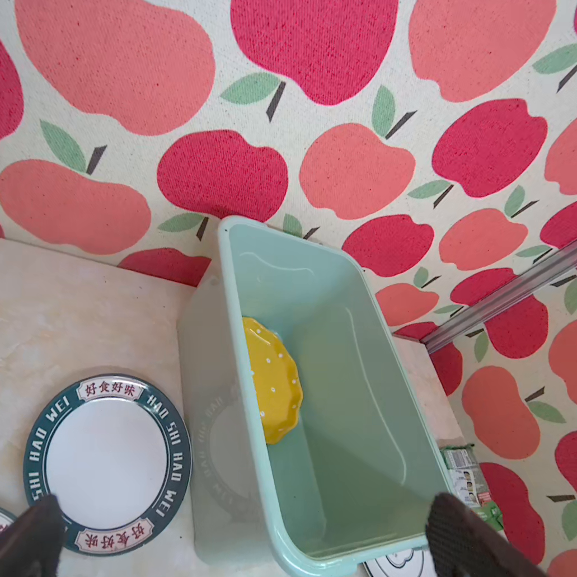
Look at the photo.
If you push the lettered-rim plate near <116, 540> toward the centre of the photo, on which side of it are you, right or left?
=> left
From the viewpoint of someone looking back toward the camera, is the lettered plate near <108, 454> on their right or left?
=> right
